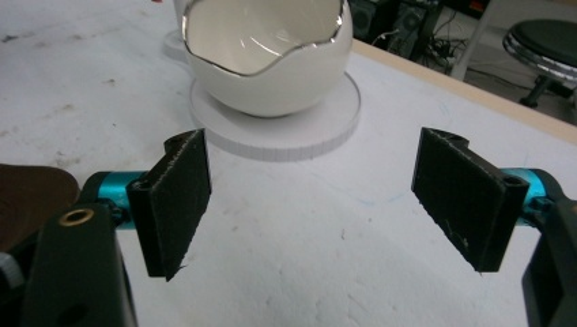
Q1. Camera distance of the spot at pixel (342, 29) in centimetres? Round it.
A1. Its depth is about 20 centimeters.

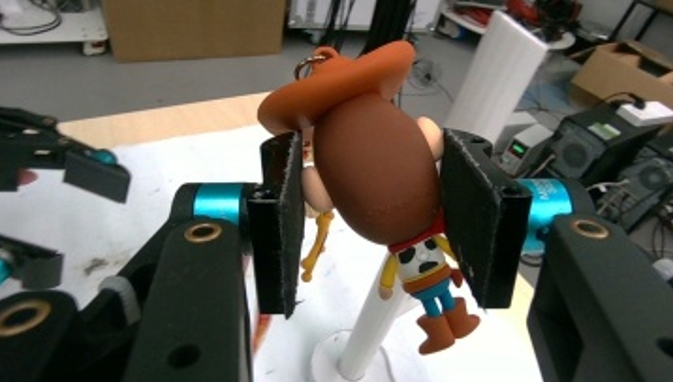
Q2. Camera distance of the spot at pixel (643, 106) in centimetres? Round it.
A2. Its depth is about 134 centimeters.

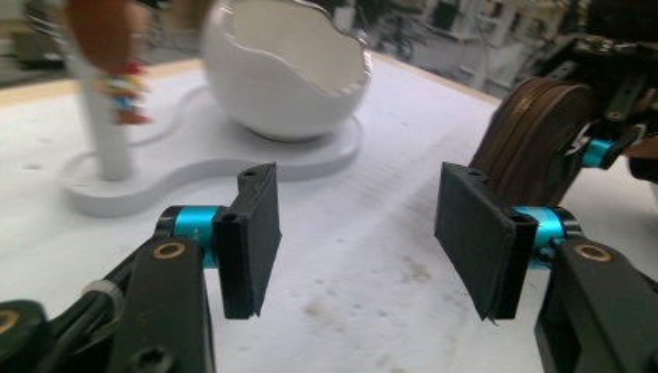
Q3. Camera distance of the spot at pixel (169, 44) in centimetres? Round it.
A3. Its depth is about 213 centimeters.

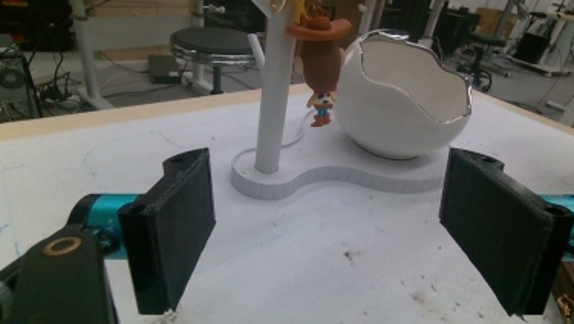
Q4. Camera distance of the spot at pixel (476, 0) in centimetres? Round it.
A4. Its depth is about 365 centimeters.

